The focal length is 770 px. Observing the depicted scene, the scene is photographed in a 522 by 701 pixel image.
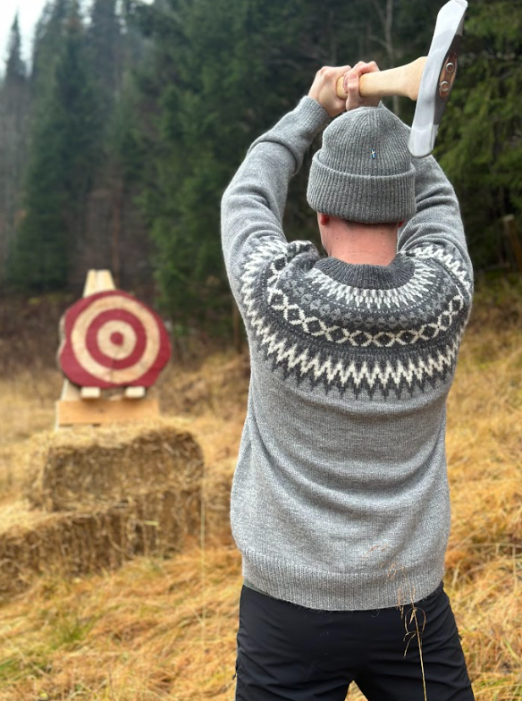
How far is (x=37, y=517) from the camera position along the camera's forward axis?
389cm

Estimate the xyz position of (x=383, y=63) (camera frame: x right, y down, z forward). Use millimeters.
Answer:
(1439, -3364, 8962)

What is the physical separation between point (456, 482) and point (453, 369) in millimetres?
2972

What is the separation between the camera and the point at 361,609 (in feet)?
4.39

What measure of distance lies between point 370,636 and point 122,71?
34109 mm

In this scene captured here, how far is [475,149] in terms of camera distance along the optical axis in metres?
5.90

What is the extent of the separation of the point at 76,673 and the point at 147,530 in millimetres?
1363

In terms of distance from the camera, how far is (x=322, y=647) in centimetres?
132

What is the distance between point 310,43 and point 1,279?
51.7 feet

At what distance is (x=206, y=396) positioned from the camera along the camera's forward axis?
9.60 metres

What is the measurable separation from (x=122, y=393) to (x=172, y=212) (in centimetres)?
907

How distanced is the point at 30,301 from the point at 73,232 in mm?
3094

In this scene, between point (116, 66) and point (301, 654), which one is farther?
point (116, 66)

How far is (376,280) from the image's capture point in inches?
49.9

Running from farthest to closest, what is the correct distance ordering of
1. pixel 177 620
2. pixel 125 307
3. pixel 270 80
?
pixel 270 80, pixel 125 307, pixel 177 620

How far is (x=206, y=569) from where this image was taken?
3.81 metres

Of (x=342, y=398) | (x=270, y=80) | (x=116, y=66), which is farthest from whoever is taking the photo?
(x=116, y=66)

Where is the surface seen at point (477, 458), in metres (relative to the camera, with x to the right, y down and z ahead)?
(1.25, 0.62, 4.41)

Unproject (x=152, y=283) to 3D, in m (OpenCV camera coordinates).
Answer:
(-2.98, -1.83, 21.00)

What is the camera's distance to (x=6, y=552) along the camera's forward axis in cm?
377

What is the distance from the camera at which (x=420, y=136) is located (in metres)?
1.16

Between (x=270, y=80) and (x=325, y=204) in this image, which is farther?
(x=270, y=80)

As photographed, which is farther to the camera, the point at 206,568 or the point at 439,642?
the point at 206,568
